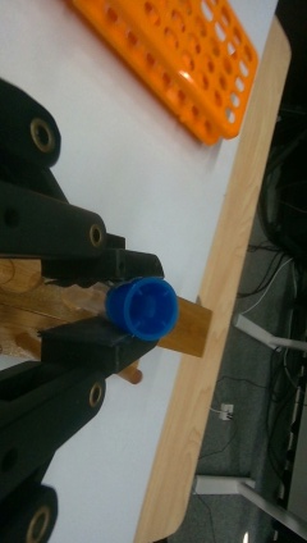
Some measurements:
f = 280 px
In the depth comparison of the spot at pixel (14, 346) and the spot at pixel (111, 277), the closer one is the spot at pixel (111, 277).
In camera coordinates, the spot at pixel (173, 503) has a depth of 31.9 centimeters.
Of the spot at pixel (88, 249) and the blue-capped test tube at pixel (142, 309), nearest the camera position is the spot at pixel (88, 249).
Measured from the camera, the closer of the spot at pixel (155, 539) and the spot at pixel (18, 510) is the spot at pixel (18, 510).
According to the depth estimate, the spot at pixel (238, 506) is 140.5 centimeters from the camera.
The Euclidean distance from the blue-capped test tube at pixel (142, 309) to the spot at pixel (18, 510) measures 5.3 centimeters.
